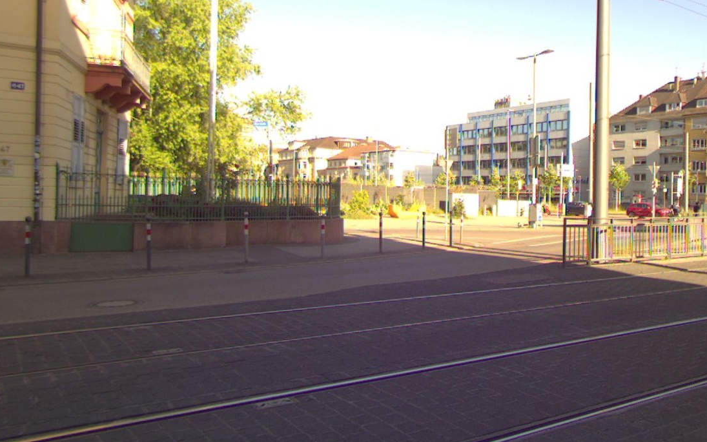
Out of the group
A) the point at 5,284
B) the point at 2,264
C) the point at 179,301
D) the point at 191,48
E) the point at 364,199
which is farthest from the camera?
the point at 191,48

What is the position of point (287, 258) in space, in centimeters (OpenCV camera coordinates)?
(-138, 77, 1396)

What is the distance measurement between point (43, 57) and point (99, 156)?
5.82 meters

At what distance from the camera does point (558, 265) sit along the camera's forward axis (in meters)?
11.8

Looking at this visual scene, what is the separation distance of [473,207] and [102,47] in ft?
133

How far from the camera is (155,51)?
62804 mm

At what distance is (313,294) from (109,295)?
280cm

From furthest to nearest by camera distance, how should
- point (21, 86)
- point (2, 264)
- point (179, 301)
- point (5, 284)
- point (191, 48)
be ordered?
point (191, 48) → point (21, 86) → point (2, 264) → point (5, 284) → point (179, 301)

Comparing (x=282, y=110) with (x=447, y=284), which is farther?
(x=282, y=110)

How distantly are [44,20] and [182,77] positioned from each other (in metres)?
38.2

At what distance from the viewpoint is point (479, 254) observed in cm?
1482

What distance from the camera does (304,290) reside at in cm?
894

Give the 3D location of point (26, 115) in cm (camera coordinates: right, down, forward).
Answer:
(-698, -219, 1438)

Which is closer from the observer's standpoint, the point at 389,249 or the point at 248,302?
the point at 248,302

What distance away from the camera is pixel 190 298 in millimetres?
8770

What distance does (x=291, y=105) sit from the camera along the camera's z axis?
62911mm

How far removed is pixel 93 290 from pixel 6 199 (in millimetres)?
6099

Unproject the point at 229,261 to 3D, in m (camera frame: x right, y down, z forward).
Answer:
(-2.49, 0.78, 13.32)

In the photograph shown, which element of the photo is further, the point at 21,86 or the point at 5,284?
the point at 21,86

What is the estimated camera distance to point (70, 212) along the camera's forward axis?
1499 centimetres

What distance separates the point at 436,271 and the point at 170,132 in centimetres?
4798

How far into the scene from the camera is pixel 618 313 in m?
7.35

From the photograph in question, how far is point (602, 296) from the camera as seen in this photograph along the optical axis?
8624 millimetres
